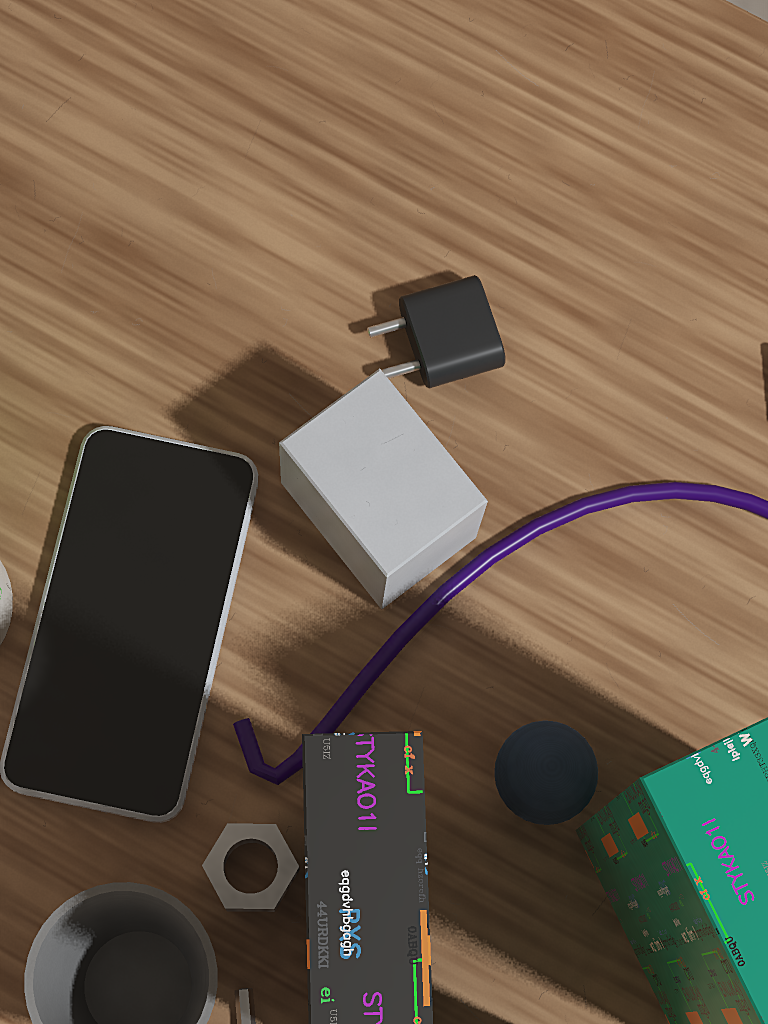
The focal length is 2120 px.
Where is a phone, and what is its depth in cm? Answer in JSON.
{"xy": [130, 625], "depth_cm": 83.7}
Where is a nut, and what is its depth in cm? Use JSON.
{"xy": [237, 839], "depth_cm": 80.9}
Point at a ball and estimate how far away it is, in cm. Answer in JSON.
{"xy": [546, 772], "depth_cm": 79.7}
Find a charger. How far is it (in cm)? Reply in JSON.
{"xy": [447, 333], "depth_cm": 86.1}
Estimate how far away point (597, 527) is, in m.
0.86
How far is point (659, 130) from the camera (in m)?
0.91
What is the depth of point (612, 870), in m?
0.79
